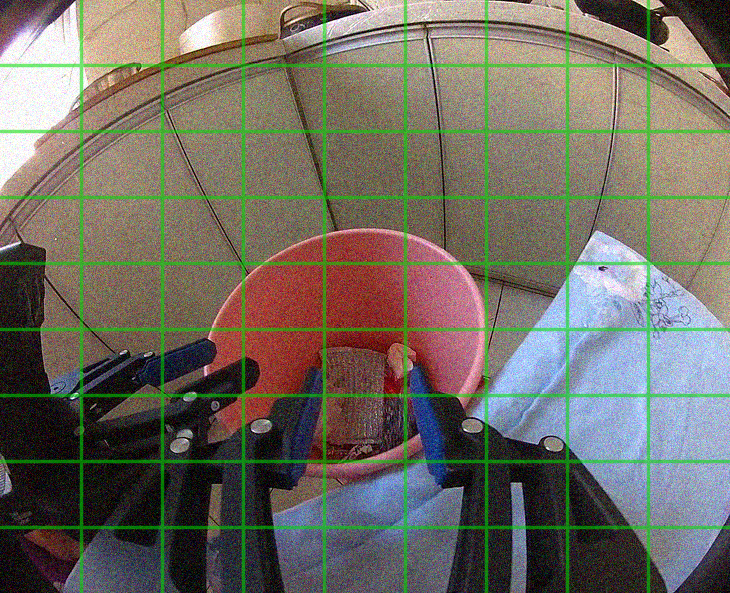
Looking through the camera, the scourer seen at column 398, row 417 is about 28.6cm away.
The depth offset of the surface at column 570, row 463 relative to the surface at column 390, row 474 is -7.7cm.
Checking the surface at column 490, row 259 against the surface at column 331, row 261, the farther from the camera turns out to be the surface at column 490, row 259.
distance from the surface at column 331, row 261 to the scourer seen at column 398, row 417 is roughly 18.2cm
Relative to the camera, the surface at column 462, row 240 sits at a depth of 74.6cm.
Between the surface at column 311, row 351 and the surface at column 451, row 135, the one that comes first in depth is the surface at column 311, row 351.
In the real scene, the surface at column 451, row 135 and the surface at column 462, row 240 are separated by 30.3cm, point to point.
